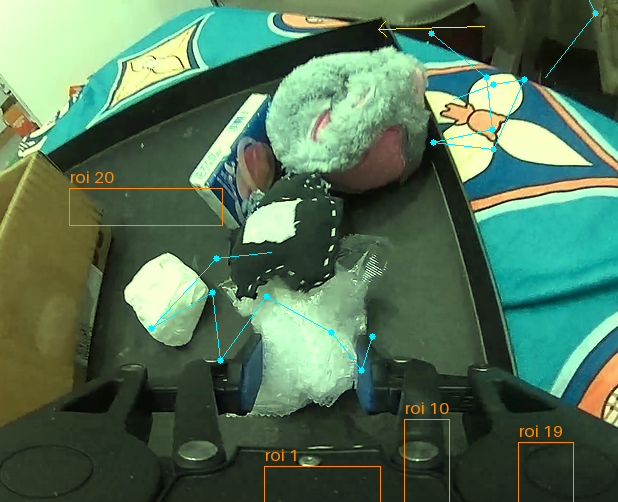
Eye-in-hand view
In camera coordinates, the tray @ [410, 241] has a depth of 19.8 centimeters.
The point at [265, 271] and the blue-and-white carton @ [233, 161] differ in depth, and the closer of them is the point at [265, 271].
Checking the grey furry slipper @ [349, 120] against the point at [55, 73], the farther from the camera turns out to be the point at [55, 73].
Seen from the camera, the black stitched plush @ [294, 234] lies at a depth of 13.9 centimeters.
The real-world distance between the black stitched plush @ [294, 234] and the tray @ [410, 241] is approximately 8.3 centimeters.
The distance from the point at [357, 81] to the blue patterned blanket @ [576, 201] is 14.2 centimeters.
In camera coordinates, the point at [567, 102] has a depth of 21.2 centimeters.
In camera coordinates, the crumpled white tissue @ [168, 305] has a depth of 19.1 centimeters.
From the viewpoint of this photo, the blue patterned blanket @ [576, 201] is 17.7 centimeters away.
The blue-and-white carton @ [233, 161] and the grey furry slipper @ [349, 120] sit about 6.9 centimeters from each other.
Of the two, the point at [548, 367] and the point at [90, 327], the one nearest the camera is the point at [548, 367].
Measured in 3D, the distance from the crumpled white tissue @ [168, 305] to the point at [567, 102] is 30.0 centimeters.
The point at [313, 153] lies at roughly 18.5 centimeters from the camera.
